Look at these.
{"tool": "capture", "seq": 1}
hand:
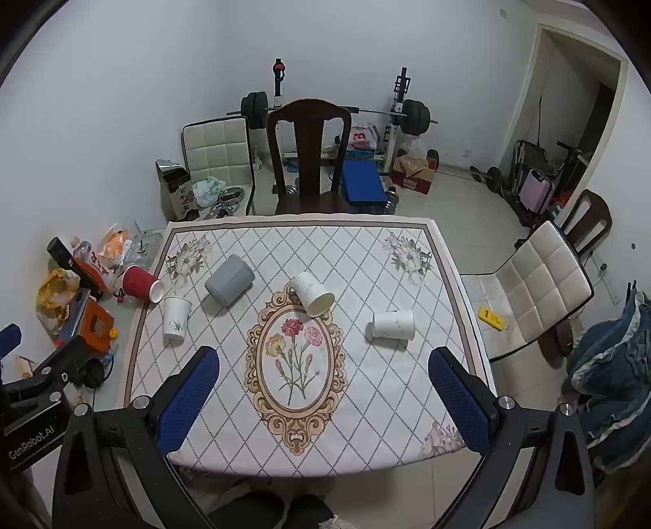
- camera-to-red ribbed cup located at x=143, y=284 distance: 52cm.
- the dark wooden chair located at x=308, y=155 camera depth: 119cm.
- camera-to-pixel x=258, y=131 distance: 189cm.
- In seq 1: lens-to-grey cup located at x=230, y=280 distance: 54cm.
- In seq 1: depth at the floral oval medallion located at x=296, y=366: 50cm.
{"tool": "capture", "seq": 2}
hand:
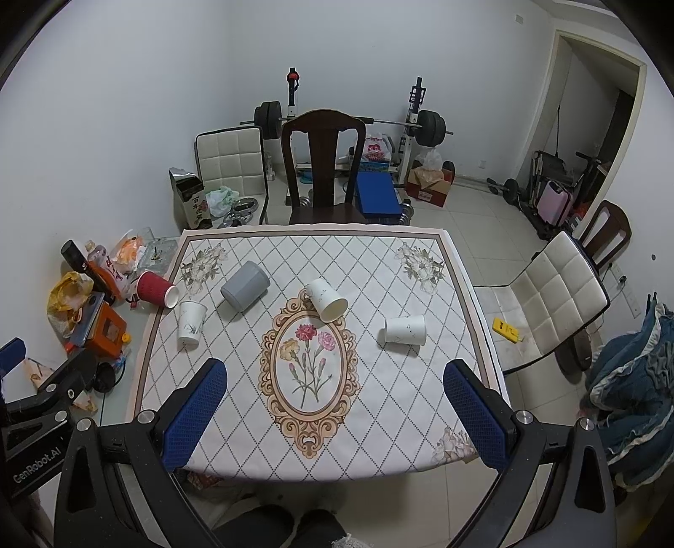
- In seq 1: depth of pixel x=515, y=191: 217cm.
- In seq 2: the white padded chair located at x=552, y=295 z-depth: 82cm.
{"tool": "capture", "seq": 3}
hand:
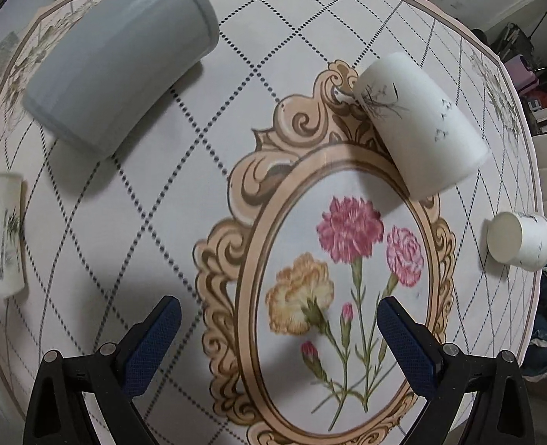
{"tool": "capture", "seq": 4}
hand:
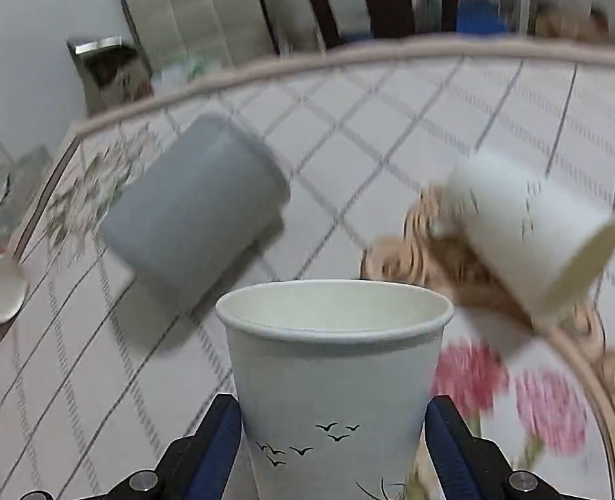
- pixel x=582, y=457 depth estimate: 14cm.
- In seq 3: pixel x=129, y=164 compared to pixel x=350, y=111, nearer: Pixel x=129, y=164.
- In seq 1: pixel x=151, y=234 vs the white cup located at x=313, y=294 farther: Pixel x=151, y=234.
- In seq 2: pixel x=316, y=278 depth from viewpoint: 69cm.
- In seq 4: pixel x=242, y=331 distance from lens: 9cm.
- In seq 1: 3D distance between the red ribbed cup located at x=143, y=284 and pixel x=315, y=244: 49cm.
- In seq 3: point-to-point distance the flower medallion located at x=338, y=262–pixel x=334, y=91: 12cm.
